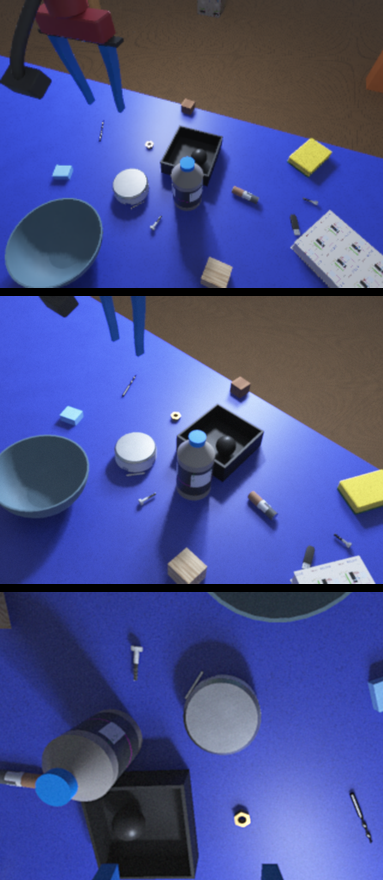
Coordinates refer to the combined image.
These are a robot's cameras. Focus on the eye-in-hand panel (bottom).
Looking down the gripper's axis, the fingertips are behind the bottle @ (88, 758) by 0.173m.
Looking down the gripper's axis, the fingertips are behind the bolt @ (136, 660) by 0.274m.
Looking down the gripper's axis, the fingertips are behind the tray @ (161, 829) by 0.282m.
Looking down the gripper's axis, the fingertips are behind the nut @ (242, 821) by 0.273m.
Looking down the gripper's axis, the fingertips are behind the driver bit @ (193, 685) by 0.276m.
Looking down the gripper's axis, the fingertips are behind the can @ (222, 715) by 0.242m.
